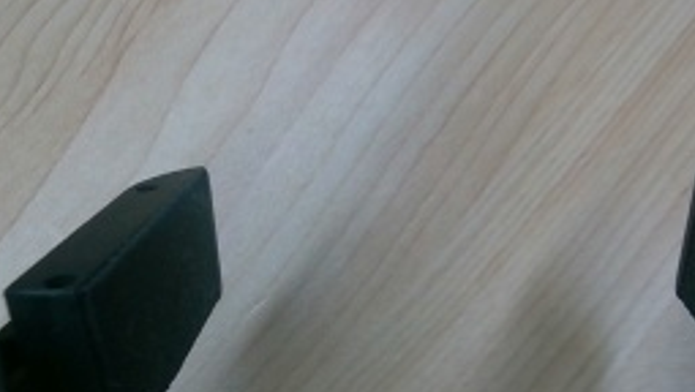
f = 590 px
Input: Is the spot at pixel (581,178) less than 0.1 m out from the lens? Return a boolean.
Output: False
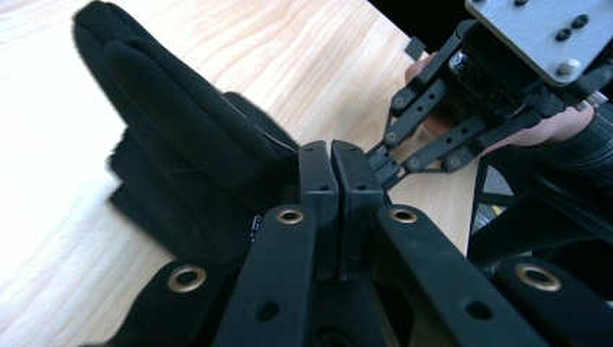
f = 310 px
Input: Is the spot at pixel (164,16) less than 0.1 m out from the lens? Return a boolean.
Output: False
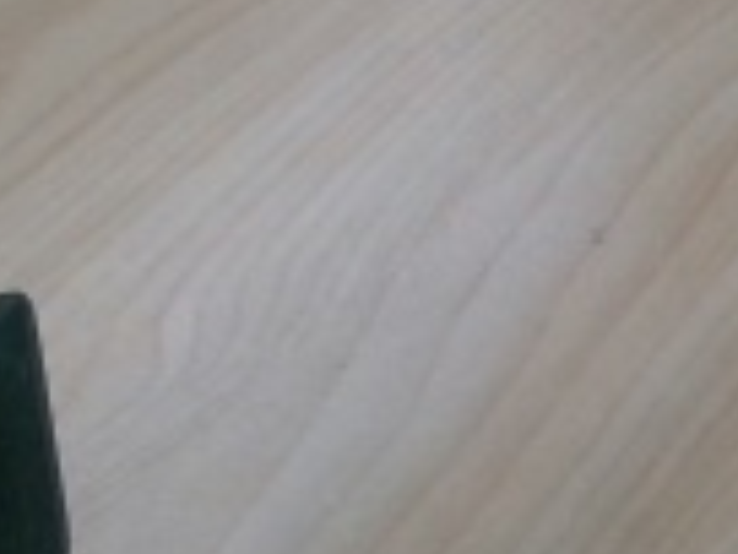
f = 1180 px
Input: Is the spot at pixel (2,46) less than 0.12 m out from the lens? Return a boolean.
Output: False
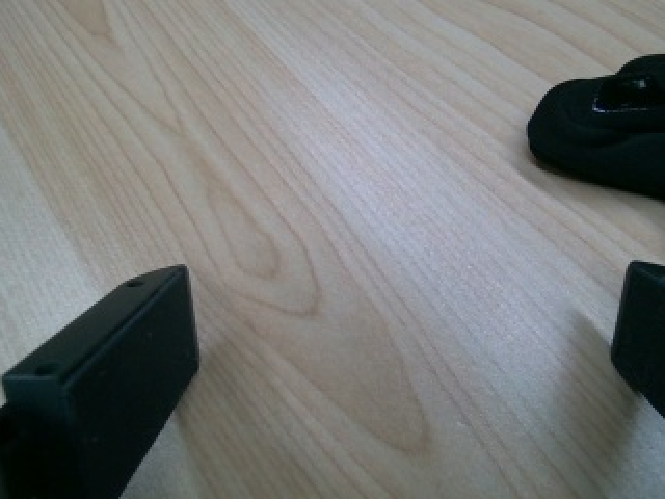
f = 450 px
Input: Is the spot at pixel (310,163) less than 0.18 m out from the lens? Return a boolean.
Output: True
